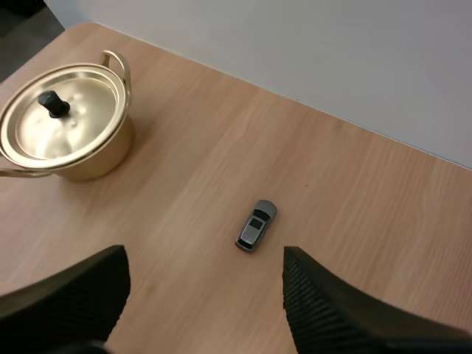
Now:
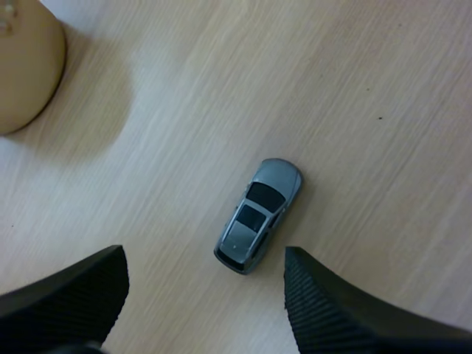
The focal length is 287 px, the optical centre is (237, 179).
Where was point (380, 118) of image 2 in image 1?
[306, 186]
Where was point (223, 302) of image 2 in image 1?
[237, 271]
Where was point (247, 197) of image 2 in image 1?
[253, 214]
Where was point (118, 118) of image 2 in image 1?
[168, 176]
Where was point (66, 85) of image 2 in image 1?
[128, 154]
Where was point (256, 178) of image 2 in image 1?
[255, 207]
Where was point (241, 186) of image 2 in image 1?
[245, 214]
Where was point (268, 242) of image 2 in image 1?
[262, 237]
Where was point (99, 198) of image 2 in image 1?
[155, 221]
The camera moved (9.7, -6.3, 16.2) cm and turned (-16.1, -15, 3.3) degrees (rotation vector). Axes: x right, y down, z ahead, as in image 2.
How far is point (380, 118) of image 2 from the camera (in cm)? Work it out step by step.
Same point in image 1: (306, 186)
Lens distortion: small
With the camera's turn undone = (306, 186) rotated by (16.1, 15, -3.3) degrees = (396, 92)
Shift in y = 92 - 118 = -26 px
Pixels from centre = 92 - 179 = -87 px
Depth = (focal length * move down - pixels from centre * move ahead) / shift = (287 * (-6.3) - (-87) * 16.2) / (-26) = (-1808.1 - (-1409.4)) / (-26) = -398.7 / (-26) = 15.3 cm
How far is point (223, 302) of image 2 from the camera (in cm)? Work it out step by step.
Same point in image 1: (237, 271)
Lens distortion: small
With the camera's turn undone = (237, 271) rotated by (16.1, 15, -3.3) degrees = (315, 186)
Shift in y = 186 - 302 = -116 px
Pixels from centre = 186 - 179 = 7 px
Depth = (focal length * move down - pixels from centre * move ahead) / shift = (287 * (-6.3) - 7 * 16.2) / (-116) = (-1808.1 - 113.4) / (-116) = -1921.5 / (-116) = 16.6 cm
